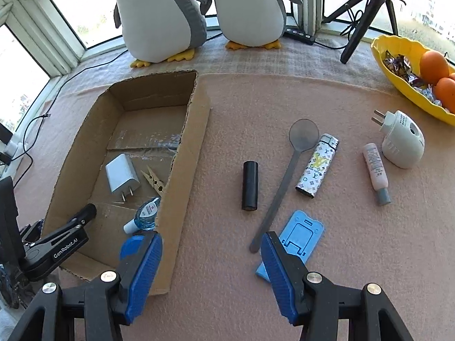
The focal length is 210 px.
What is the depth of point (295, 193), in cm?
21.5
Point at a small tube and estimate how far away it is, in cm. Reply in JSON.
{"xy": [375, 168], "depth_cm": 18.3}
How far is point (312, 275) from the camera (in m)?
0.074
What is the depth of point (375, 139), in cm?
21.3
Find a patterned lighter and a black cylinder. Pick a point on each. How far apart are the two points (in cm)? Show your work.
Patterned lighter: at (310, 181), depth ≈ 20.6 cm
Black cylinder: at (251, 167), depth ≈ 22.4 cm
Gap across the image ≈ 6.3 cm
Depth gap = 22.4 - 20.6 = 1.8 cm
Straight-line distance = √(gap across the image² + depth gap²) = √(6.3² + 1.8²) = 6.6 cm
